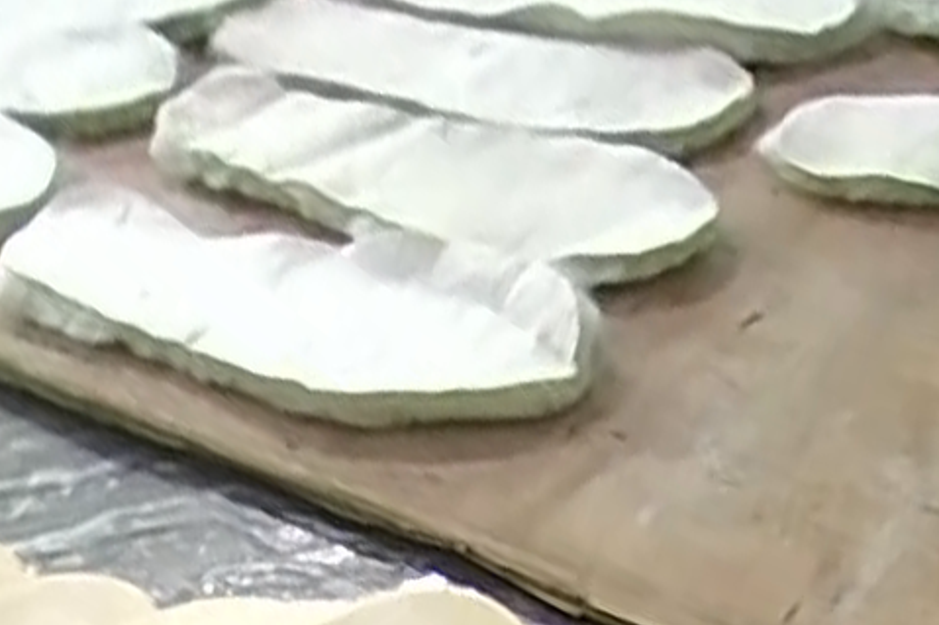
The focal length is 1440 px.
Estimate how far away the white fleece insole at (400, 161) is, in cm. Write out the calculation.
Edge pixels: (155, 120), (713, 234)
True span ≈ 25.1 cm
Span in the image = √((713 − 155)² + (234 − 120)²) = 570 px
Depth = focal length × true span ÷ span in the image = 1440 × 25.1 ÷ 570 = 63.4 cm
